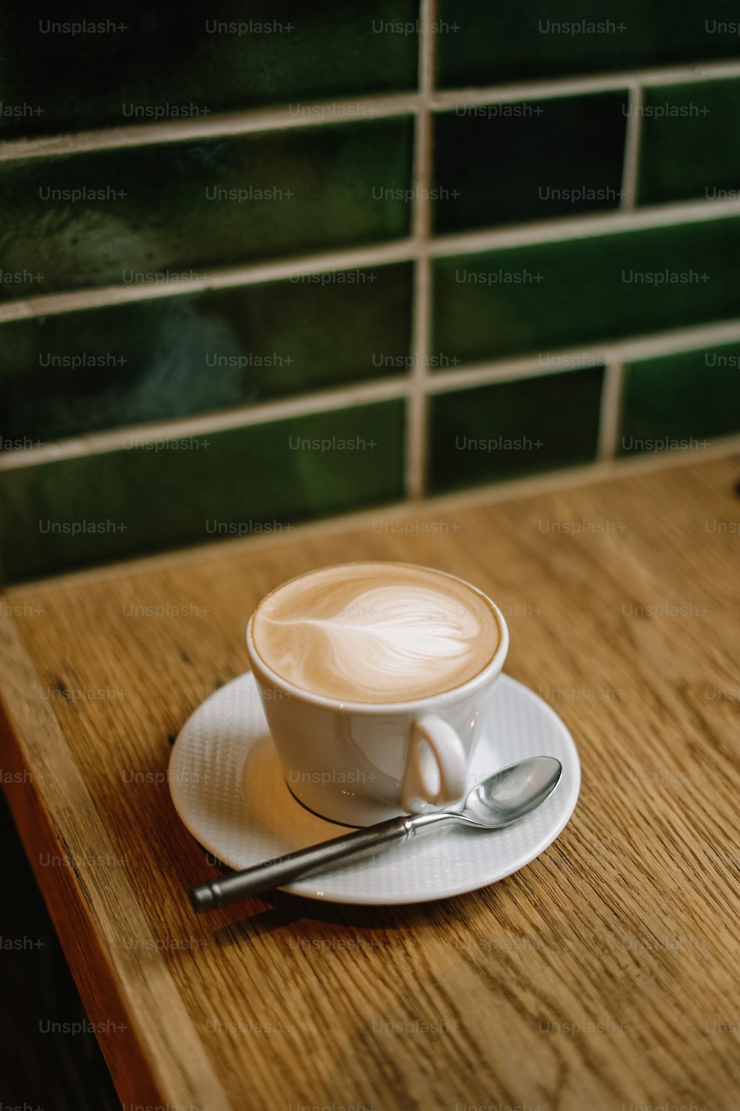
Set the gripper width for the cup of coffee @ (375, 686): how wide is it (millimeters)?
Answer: 96mm
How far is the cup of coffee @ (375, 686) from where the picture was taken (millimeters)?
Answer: 589mm
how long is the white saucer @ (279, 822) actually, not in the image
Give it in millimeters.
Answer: 150mm
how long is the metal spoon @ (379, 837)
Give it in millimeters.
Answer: 140mm
